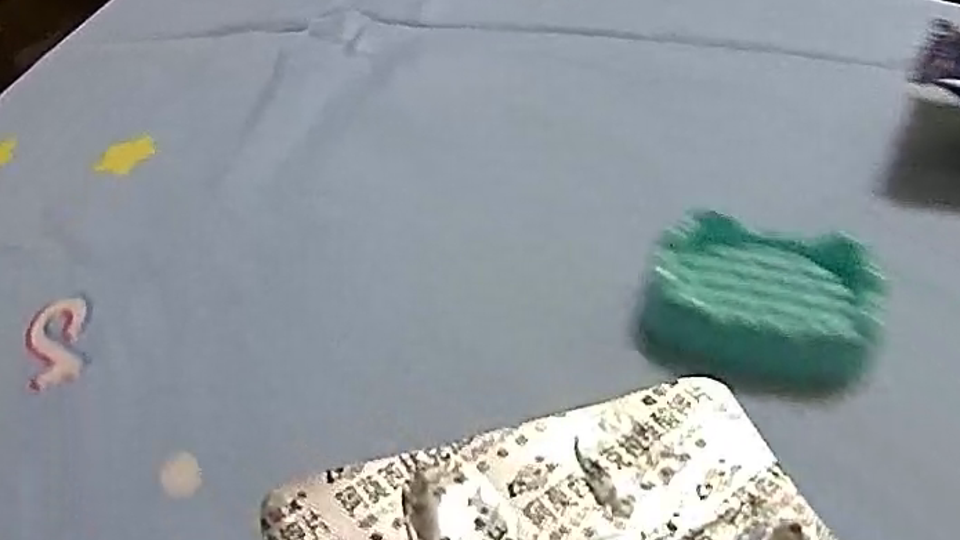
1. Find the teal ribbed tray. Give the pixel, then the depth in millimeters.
(763, 303), 182 millimetres
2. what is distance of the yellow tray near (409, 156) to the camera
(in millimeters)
I don't see the yellow tray anywhere in the frame.
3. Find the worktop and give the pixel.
(435, 109)
